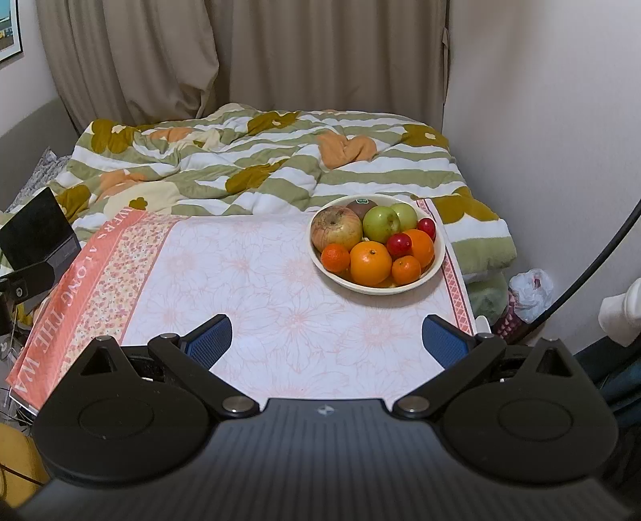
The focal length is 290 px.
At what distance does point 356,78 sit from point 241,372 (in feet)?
4.728

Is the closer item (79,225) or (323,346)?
(323,346)

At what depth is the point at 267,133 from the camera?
3.762ft

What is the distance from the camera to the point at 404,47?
119.1 cm

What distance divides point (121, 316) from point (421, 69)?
155.3 cm

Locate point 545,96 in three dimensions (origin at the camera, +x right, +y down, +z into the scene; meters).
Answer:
(0.615, -0.420, 0.584)

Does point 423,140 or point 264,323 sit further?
point 423,140

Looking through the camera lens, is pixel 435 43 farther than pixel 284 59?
No

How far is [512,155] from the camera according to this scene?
0.816m

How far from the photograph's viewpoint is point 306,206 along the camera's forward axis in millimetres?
836

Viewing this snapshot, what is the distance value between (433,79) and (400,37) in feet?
0.862

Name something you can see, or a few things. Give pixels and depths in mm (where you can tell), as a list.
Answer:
- cream bowl (438, 261): 383 mm
- green apple (381, 223): 386 mm
- wrinkled brownish apple (335, 227): 390 mm
- kiwi (360, 205)

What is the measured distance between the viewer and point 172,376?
0.226 ft

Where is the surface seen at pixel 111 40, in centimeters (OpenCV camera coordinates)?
(-107.0, -103.6, 92.3)

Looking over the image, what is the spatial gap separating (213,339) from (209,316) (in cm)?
28.5

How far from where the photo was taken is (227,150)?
106.9cm

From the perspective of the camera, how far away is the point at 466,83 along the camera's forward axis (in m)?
1.020

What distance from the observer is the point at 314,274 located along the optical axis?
0.416 meters
